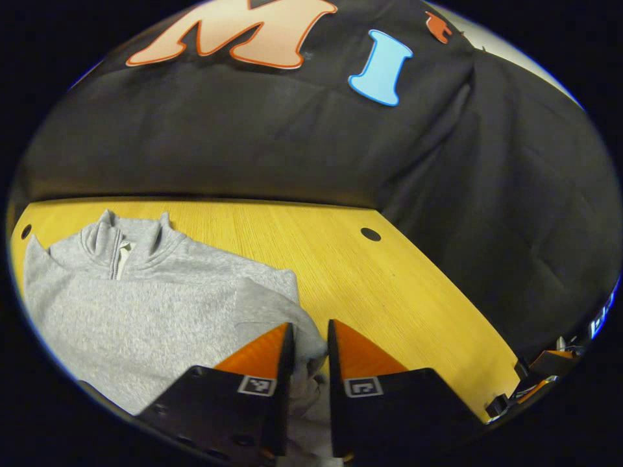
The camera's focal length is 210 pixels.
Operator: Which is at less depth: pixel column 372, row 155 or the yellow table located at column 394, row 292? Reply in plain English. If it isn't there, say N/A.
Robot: The yellow table located at column 394, row 292 is closer.
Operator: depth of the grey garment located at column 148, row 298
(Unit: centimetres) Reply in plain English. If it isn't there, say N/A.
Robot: Somewhere near 15.5 cm.
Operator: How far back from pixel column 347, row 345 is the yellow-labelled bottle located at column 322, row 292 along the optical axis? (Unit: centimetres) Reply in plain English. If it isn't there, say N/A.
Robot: N/A
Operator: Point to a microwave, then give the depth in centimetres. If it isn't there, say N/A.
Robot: N/A
